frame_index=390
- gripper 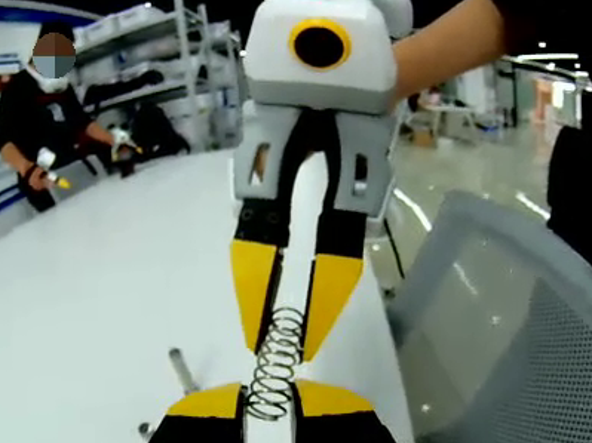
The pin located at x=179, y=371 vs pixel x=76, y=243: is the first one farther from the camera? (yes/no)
No
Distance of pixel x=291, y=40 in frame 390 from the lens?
About 12.3 cm
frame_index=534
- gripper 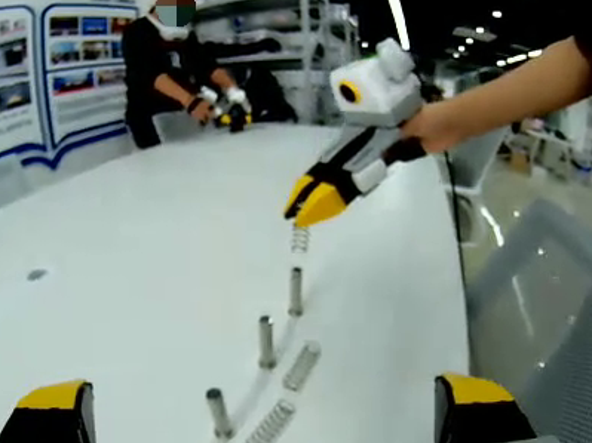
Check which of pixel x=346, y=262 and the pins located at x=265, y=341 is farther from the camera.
Pixel x=346, y=262
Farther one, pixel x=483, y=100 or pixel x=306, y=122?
Pixel x=306, y=122
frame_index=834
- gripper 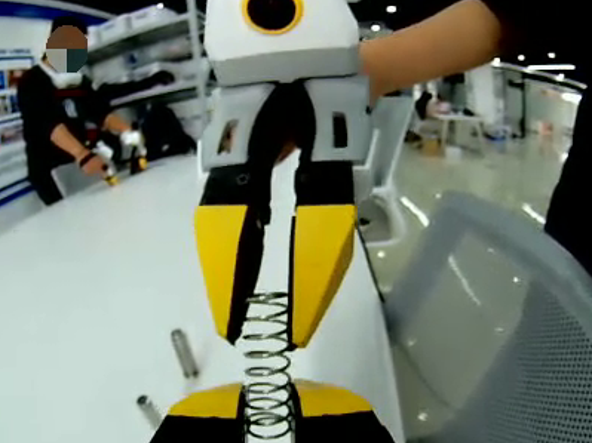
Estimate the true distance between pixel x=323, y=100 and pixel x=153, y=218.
About 69.9 cm
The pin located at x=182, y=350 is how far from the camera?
About 25.7 cm
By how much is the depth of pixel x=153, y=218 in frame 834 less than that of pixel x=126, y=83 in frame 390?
125.1 cm
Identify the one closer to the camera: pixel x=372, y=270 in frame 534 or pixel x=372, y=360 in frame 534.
Pixel x=372, y=360 in frame 534
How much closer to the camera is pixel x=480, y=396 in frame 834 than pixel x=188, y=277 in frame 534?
20.2 cm
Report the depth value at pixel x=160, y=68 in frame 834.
About 207.4 cm
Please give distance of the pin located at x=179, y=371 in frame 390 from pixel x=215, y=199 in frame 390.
About 63.0 cm
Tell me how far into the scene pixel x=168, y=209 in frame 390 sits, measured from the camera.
About 79.7 cm
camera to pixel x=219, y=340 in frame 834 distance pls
About 32.8 cm
